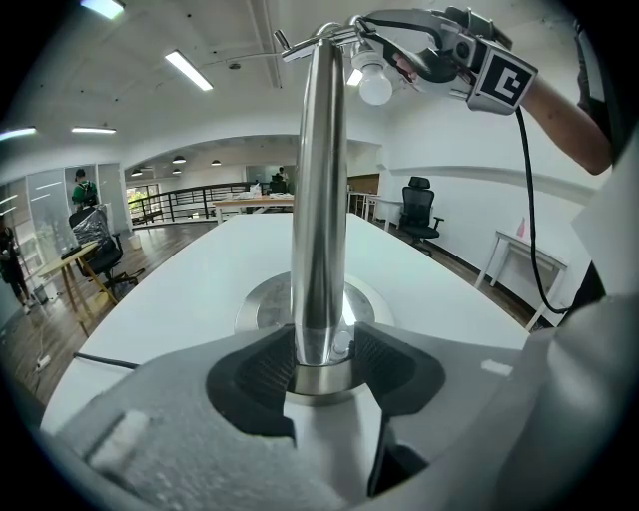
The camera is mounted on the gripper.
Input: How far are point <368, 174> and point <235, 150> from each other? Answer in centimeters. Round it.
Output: 450
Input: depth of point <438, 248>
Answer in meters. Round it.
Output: 2.40
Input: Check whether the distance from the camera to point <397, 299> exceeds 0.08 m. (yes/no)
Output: yes
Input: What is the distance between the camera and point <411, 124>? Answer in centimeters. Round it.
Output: 238
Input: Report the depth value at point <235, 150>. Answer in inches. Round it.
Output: 158
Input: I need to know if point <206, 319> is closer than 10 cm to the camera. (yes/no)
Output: no
